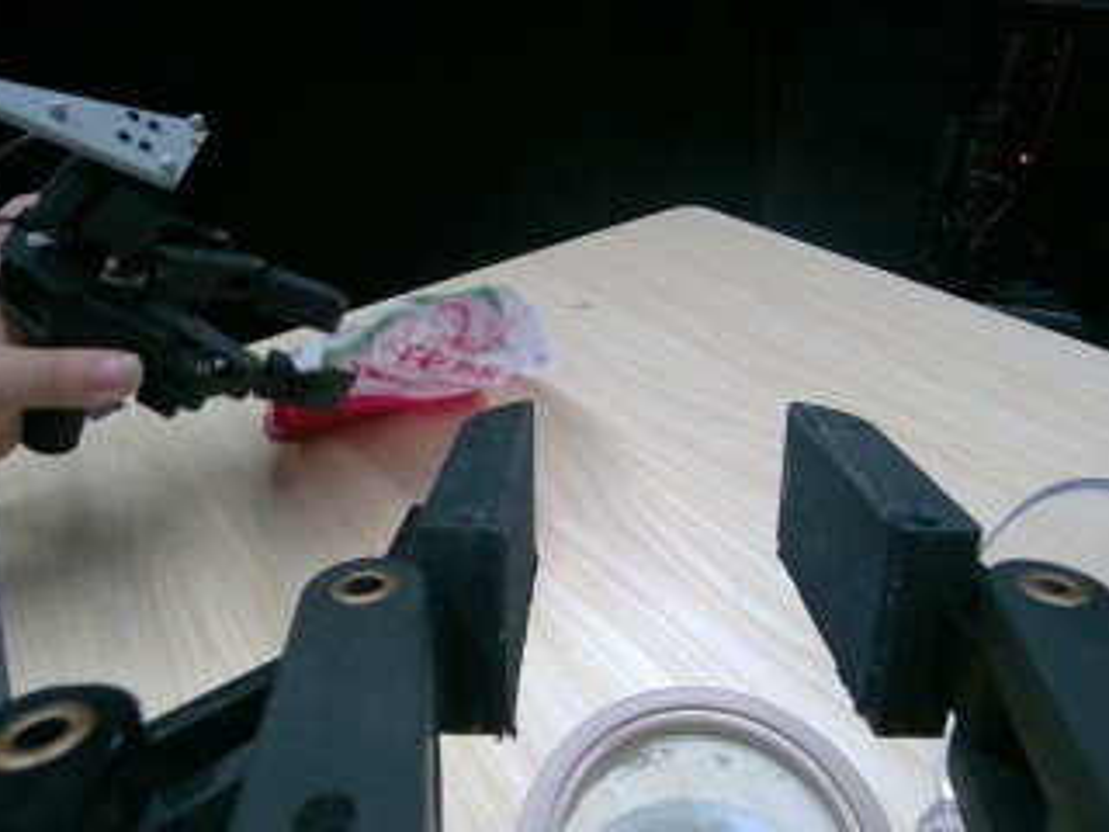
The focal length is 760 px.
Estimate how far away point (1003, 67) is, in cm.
175.7
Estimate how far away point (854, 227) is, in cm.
158.1
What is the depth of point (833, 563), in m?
0.085
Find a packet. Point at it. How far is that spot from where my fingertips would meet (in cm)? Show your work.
Where the fingertips would meet: at (654, 459), depth ≈ 11.2 cm
Packet: at (445, 344), depth ≈ 38.4 cm
Ahead = object depth - fingertip depth = 38.4 - 11.2 = 27.2 cm
Right of the fingertips ≈ -8.5 cm
Down from the fingertips ≈ -4.2 cm
Distance = sqrt(ahead^2 + right^2 + down^2) = sqrt(27.2^2 + (-8.5)^2 + (-4.2)^2) = 28.8 cm
